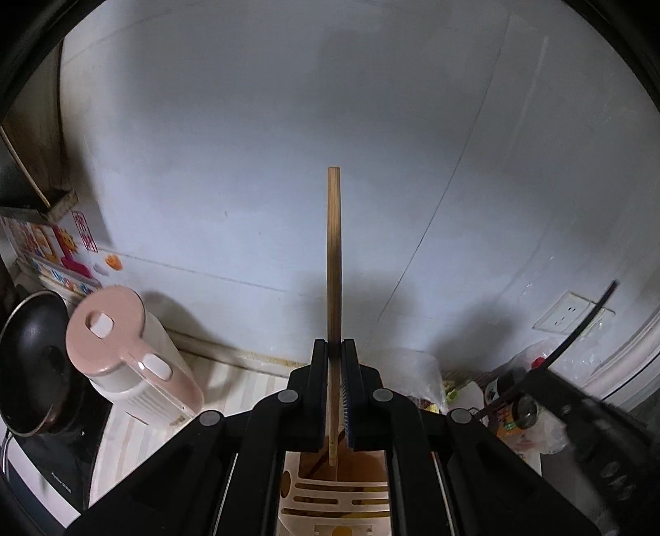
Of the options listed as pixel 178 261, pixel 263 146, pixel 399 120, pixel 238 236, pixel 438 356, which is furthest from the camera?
pixel 438 356

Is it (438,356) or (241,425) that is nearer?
(241,425)

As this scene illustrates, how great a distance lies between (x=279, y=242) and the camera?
8.88 inches

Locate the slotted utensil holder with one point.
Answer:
(334, 498)

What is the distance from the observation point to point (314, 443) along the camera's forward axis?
0.061 m

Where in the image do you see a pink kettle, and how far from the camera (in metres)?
(123, 350), 0.180 metres

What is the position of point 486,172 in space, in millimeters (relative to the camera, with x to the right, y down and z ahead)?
(117, -81, 154)

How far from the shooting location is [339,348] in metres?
0.120

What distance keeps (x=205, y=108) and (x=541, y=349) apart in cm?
54.2

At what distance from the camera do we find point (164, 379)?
19.0 centimetres

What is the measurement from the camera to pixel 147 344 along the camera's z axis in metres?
0.198

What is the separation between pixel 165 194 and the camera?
0.192 m

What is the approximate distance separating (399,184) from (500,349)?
0.325 m

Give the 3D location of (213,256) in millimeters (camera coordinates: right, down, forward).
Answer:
(-126, -25, 245)

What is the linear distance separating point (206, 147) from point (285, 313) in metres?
0.209

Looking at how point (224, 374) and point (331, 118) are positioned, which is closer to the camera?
point (331, 118)

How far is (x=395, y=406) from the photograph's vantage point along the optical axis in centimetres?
6.9

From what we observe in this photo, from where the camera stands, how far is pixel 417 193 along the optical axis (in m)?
0.177

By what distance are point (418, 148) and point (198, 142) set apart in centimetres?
16.6
